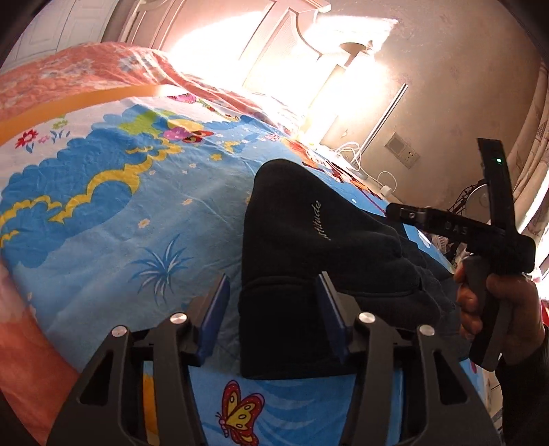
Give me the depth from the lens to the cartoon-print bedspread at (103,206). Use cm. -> 14.1
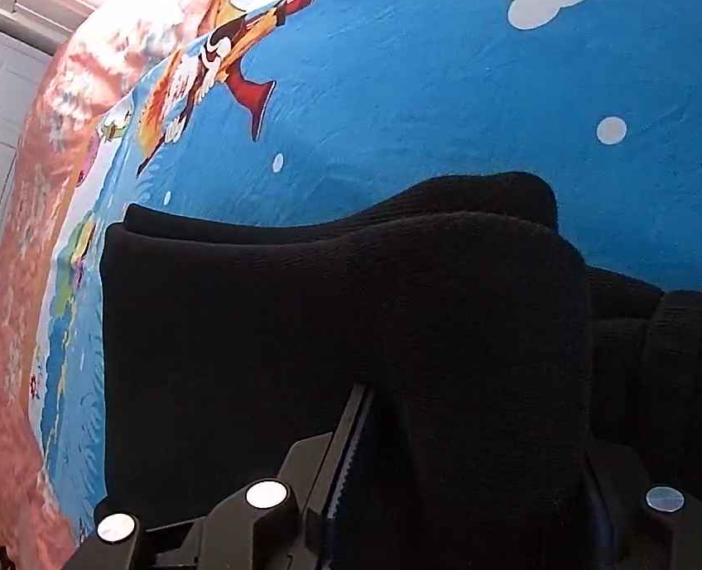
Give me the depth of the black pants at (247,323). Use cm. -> 17.9
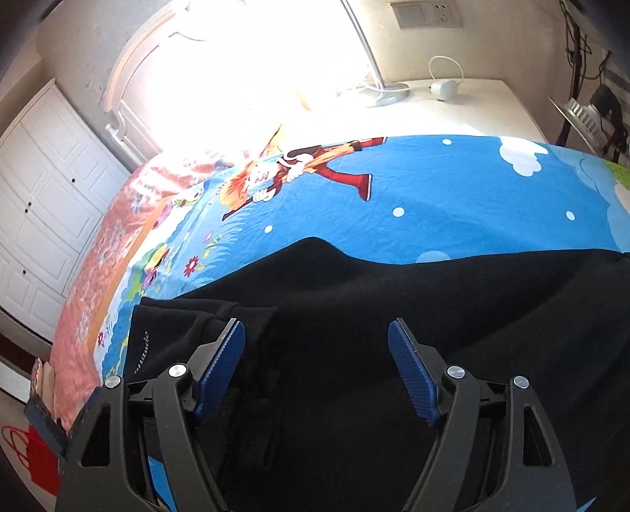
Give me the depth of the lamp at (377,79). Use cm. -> 47.2
